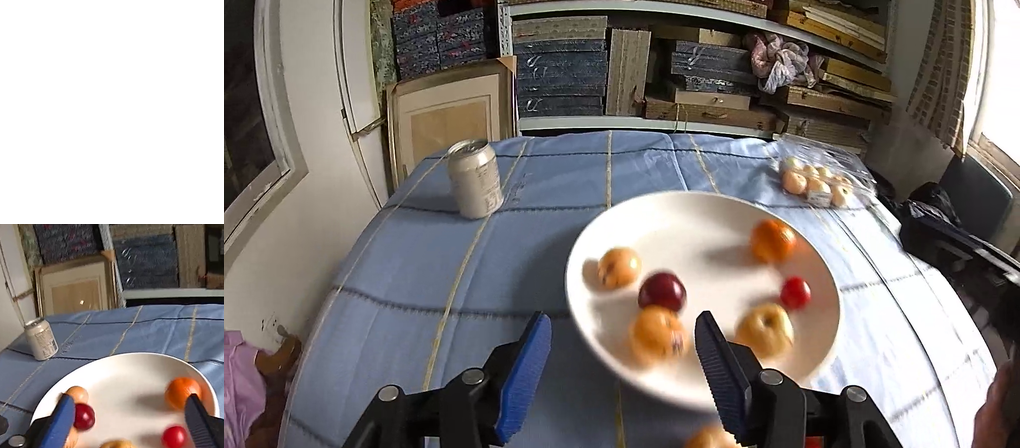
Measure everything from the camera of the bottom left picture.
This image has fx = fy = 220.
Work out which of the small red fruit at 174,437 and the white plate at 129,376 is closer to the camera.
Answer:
small red fruit
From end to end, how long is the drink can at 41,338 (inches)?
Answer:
3.9
